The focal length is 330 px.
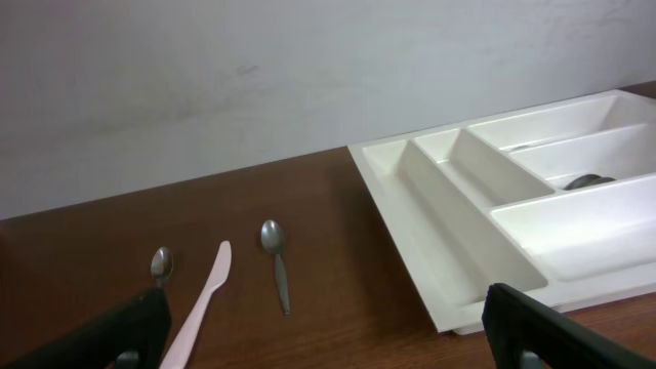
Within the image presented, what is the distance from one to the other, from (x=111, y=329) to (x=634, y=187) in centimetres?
42.6

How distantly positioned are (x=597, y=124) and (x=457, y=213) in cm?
35.6

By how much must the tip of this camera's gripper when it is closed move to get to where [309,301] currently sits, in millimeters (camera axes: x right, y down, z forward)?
(-18, 78, 222)

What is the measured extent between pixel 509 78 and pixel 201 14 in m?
0.56

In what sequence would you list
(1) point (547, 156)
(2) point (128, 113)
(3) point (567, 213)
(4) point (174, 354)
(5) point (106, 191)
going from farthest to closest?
1. (5) point (106, 191)
2. (2) point (128, 113)
3. (1) point (547, 156)
4. (3) point (567, 213)
5. (4) point (174, 354)

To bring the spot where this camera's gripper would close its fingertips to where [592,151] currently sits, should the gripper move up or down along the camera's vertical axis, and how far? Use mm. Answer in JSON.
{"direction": "up", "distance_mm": 78}

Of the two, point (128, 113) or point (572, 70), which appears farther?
point (572, 70)

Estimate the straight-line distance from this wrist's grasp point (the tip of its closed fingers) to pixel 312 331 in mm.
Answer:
216

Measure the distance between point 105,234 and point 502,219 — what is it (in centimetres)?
53.2

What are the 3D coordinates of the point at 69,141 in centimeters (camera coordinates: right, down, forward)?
(-44.6, -7.4, 56.5)

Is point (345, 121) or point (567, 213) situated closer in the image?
point (567, 213)

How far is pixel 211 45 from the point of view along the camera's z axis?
53.1 centimetres

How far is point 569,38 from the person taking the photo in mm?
610

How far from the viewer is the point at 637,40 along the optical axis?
2.071ft

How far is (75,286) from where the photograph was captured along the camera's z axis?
395 millimetres

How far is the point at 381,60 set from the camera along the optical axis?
0.58 m

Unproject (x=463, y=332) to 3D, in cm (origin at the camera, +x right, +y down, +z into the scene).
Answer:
(10.4, 11.4, 25.6)

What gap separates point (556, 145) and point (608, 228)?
5.07 inches

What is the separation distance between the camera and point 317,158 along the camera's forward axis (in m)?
0.60

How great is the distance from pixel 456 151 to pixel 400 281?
0.26m

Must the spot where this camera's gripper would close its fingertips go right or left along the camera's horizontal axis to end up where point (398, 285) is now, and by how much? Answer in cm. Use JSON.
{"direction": "right", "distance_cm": 6.7}

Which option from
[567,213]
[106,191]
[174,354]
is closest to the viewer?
[174,354]

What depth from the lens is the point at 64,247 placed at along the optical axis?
0.48 m

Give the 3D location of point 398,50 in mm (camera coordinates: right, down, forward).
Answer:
(120, -234, 577)

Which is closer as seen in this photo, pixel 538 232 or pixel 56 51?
pixel 538 232

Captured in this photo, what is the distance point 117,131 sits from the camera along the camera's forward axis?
569 mm

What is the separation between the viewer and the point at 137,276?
1.287 feet
